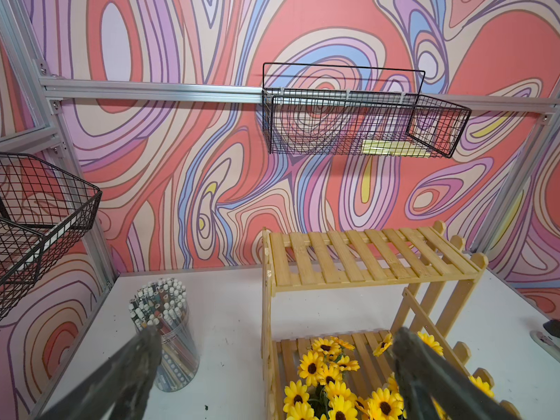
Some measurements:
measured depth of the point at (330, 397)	0.28 meters
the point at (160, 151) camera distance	0.55 meters
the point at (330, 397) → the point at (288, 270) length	0.14 meters
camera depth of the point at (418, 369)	0.08 meters
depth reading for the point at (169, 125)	0.53 meters
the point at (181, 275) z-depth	0.67 meters
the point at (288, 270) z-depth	0.30 meters
